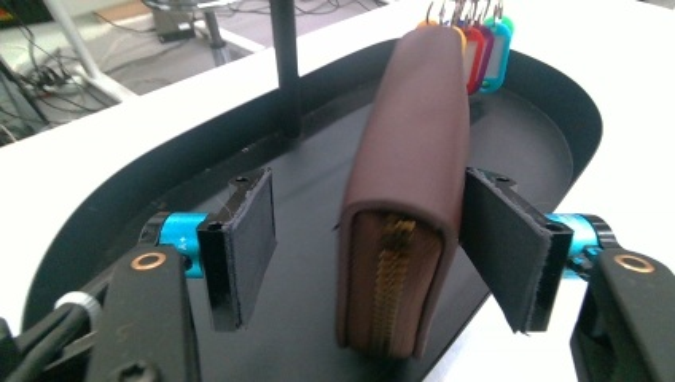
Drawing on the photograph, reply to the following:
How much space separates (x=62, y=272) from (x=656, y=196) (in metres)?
0.29

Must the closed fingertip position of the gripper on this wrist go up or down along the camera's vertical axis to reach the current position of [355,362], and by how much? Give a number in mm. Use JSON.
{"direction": "down", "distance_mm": 58}

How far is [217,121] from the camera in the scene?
18.6 cm

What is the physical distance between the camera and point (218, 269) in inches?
3.10

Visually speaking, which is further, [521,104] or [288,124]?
[521,104]

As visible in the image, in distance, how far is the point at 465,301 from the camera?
146mm

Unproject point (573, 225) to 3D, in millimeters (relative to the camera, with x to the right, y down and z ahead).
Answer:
(52, 8, 76)

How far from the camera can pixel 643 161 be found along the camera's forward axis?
20.5 centimetres

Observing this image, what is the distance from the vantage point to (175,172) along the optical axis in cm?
18.3

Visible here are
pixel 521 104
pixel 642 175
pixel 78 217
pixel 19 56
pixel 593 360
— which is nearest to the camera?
pixel 593 360

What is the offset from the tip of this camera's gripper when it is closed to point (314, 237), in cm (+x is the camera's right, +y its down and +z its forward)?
(-2.1, 1.6, 5.6)

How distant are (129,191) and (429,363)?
15.4 cm

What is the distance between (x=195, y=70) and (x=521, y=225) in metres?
1.75

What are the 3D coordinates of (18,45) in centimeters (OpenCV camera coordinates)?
(-164.6, -75.2, 177.3)

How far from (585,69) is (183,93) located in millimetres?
325

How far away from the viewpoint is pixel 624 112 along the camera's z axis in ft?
0.78

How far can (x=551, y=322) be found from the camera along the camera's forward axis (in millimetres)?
140

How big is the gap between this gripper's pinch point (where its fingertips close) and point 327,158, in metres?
0.10

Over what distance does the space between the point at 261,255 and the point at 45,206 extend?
162 millimetres

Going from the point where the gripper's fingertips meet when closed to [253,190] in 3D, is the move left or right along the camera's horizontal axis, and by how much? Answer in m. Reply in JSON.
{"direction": "left", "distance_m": 0.032}

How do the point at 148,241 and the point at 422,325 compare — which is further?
the point at 422,325

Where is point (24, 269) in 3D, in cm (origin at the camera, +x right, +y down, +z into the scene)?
(-14.7, 3.7, 16.1)

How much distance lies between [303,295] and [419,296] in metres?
0.07

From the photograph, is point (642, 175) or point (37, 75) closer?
point (642, 175)

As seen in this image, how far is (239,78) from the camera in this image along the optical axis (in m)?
0.29

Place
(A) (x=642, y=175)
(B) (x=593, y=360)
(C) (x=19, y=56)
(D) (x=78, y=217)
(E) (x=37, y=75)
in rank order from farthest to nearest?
1. (C) (x=19, y=56)
2. (E) (x=37, y=75)
3. (A) (x=642, y=175)
4. (D) (x=78, y=217)
5. (B) (x=593, y=360)

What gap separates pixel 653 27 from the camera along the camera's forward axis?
0.33 m
